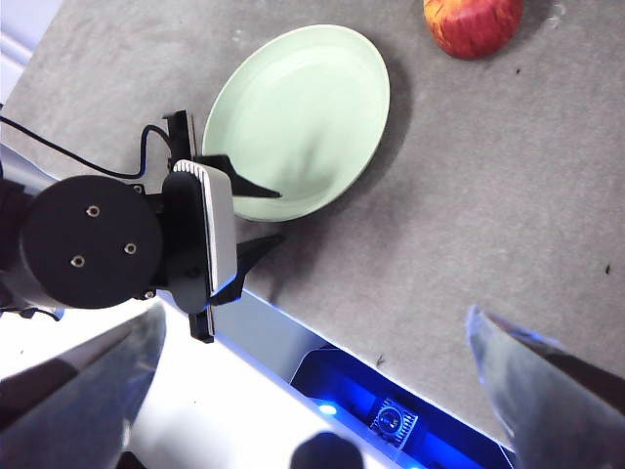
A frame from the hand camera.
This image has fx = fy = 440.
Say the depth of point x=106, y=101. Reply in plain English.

Its depth is about 59.9 cm.

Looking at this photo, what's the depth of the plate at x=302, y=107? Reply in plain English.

The depth is 43.7 cm.

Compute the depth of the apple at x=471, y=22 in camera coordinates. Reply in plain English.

That's 31.7 cm.

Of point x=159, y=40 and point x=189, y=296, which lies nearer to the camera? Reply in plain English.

Point x=189, y=296.

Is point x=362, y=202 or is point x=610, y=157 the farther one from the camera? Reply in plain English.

It's point x=362, y=202.

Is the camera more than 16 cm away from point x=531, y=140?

Yes.

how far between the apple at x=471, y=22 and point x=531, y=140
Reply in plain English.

approx 9.5 cm

